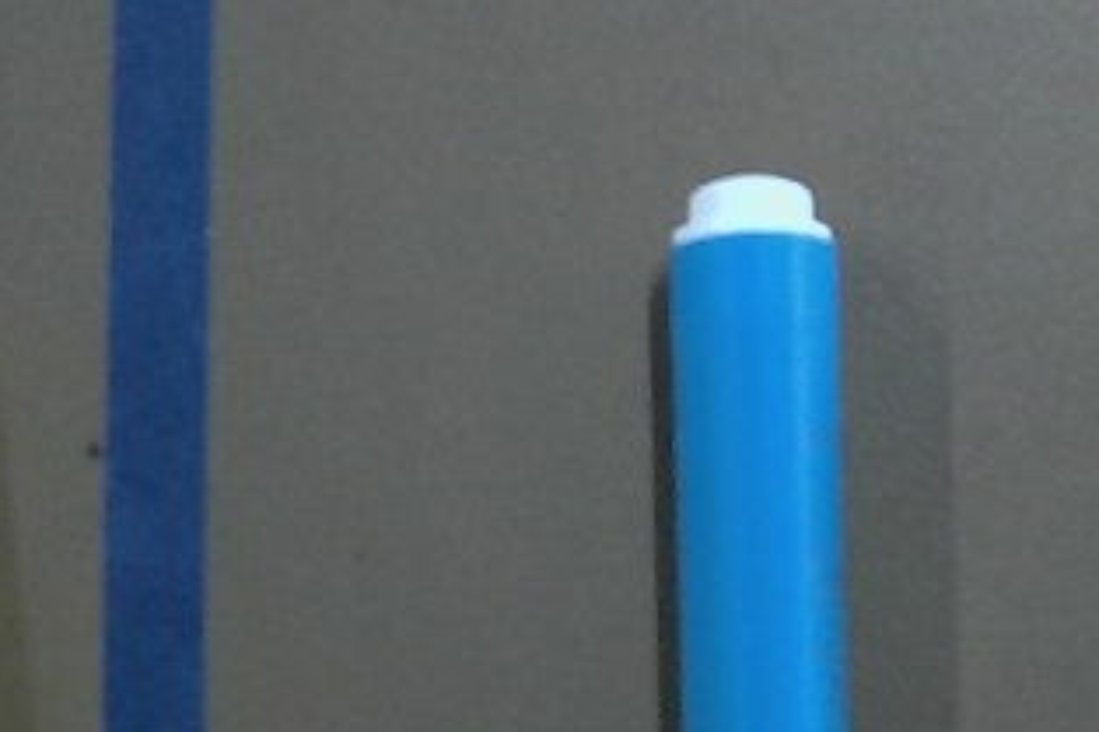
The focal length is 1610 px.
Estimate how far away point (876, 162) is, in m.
0.161
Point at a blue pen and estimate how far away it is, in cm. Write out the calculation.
Location: (757, 257)
Opposite edges: (684, 717), (845, 713)
Apparent size = sqrt((845 - 684)**2 + (717 - 713)**2) = 161 px
Actual size ~ 1.5 cm
Distance = focal length * actual size / apparent size = 1610 * 1.5 / 161 = 15.0 cm
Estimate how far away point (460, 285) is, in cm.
16.1
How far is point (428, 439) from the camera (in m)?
0.160
